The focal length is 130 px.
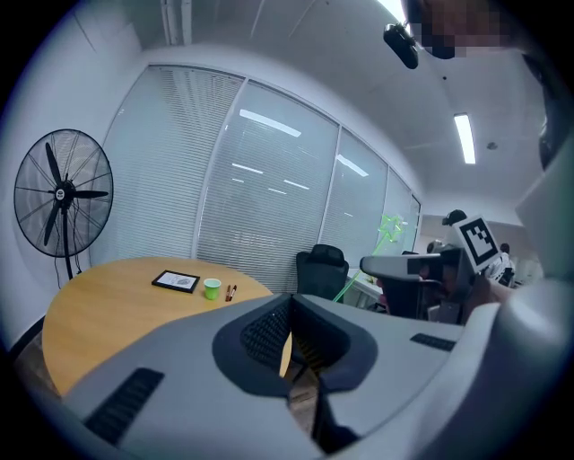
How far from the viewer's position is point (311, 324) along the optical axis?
76mm

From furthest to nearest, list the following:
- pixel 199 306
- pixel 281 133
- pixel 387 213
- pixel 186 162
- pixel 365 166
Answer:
pixel 387 213 > pixel 365 166 > pixel 281 133 > pixel 186 162 > pixel 199 306

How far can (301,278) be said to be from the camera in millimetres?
1109

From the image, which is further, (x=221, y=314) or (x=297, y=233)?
(x=297, y=233)

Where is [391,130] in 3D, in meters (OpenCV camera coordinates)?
(1.806, -1.738, 1.738)

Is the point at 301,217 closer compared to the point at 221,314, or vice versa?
the point at 221,314

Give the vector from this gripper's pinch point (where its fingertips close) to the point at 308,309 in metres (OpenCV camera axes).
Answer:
(0.005, 0.000, -0.029)

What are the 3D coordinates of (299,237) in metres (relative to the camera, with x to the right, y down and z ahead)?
(0.092, 0.081, 1.257)

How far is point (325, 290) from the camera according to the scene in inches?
42.62

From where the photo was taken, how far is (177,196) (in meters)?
0.813

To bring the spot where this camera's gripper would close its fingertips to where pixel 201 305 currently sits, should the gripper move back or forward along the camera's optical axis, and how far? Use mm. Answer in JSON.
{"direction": "forward", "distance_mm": 336}

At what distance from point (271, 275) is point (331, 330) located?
47.46 inches

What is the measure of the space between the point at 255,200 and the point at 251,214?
0.369 feet

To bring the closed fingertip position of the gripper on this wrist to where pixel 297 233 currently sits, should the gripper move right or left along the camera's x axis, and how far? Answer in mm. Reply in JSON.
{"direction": "right", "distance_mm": 67}

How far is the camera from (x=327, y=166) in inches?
50.55

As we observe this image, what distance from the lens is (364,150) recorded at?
4.876 feet

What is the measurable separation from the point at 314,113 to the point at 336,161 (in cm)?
56.5

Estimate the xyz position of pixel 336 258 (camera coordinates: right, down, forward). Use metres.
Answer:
(0.422, 0.261, 1.153)

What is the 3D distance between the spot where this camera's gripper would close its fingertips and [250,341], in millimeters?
59

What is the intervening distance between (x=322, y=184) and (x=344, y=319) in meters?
1.349

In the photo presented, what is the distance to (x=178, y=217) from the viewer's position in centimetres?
83.9

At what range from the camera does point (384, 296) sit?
160 millimetres

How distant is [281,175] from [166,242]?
106.6cm

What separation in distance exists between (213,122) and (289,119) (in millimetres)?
674

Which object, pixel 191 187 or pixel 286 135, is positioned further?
pixel 286 135

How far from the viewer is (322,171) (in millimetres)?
1268

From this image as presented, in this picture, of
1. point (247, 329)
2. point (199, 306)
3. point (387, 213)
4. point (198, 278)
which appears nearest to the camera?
point (247, 329)
